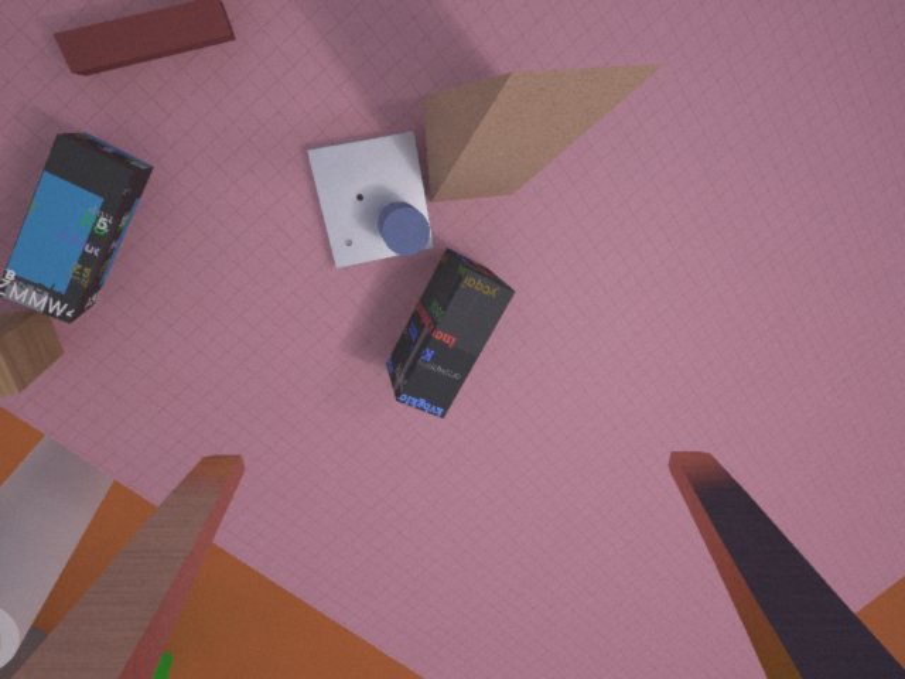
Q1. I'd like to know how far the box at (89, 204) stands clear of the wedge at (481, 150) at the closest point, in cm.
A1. 18.1

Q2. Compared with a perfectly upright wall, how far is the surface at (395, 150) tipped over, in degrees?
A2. 90

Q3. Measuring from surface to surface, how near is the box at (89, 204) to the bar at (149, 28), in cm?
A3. 3.2

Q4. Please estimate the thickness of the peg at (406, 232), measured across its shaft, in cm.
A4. 3.2

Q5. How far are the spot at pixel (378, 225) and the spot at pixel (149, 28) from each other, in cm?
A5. 17.2

